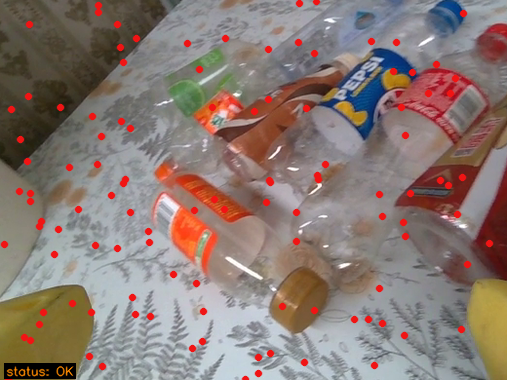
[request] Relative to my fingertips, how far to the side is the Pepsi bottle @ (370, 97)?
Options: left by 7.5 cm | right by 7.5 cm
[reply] right by 7.5 cm
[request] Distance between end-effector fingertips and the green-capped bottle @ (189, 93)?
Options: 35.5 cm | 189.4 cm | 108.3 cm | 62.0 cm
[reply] 35.5 cm
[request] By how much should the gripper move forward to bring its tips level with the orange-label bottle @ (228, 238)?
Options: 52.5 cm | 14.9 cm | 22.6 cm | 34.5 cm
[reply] 14.9 cm
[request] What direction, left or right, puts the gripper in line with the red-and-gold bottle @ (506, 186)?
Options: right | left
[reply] right
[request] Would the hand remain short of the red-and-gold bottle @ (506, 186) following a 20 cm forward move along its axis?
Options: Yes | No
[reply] No
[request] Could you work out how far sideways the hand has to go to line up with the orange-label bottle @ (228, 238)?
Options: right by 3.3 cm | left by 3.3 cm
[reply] left by 3.3 cm
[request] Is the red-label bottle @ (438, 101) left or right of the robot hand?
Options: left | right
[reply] right
